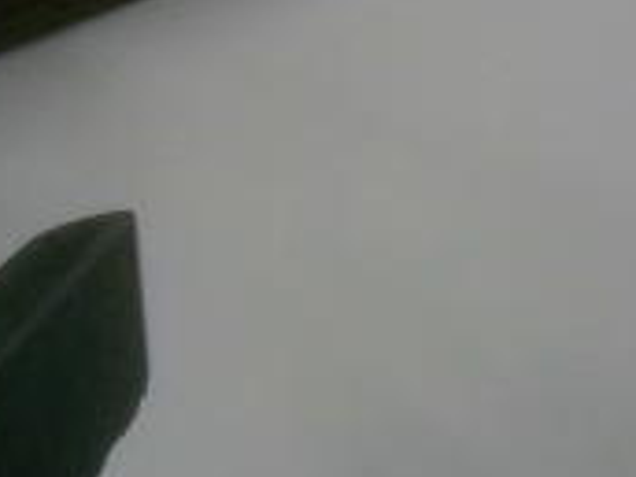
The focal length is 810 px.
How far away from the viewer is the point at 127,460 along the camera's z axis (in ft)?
0.750

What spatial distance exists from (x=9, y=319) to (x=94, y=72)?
1.060ft

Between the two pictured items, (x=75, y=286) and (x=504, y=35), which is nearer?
(x=75, y=286)

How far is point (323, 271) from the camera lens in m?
0.275

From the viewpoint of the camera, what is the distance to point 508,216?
0.944 feet

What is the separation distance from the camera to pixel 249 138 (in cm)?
33.3

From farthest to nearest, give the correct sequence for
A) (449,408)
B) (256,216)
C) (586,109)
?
(586,109) → (256,216) → (449,408)

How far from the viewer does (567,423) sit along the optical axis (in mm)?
226

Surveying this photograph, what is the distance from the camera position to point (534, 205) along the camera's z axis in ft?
0.955

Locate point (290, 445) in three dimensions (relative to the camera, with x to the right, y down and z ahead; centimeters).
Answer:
(-0.7, 5.7, 22.8)

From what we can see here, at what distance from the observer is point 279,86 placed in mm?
359

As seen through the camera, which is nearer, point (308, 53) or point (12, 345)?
point (12, 345)

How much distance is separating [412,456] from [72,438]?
15.5 cm

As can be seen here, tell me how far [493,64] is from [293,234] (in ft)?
0.456

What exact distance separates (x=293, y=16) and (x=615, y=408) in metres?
0.259

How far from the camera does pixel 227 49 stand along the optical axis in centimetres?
38.6

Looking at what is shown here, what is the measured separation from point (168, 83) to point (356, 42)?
0.091m

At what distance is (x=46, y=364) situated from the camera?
0.076 m

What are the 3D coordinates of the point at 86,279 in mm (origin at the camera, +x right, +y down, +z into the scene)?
(-24, 4, 85)

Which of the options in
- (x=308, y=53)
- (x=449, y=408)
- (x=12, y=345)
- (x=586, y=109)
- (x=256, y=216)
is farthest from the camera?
(x=308, y=53)

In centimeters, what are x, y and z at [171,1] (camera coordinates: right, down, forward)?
(-7.6, -12.5, 42.5)

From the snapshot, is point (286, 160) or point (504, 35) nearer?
point (286, 160)
